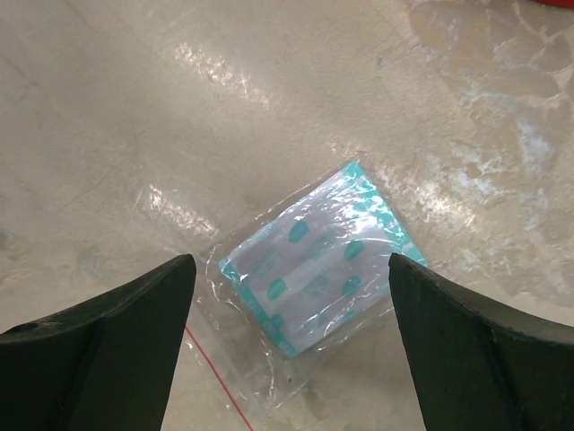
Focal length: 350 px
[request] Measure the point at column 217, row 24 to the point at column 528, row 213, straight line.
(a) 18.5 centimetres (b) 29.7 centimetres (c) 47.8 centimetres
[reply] (a) 18.5 centimetres
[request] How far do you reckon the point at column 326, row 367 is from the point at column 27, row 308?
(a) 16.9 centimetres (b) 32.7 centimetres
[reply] (a) 16.9 centimetres
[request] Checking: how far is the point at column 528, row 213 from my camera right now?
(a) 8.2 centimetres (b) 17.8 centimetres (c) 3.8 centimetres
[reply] (b) 17.8 centimetres
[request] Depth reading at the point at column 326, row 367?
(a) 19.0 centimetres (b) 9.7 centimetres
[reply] (a) 19.0 centimetres
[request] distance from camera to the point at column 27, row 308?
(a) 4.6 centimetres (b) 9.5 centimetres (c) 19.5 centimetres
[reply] (c) 19.5 centimetres
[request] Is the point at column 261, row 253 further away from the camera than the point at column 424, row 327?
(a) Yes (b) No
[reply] (a) Yes
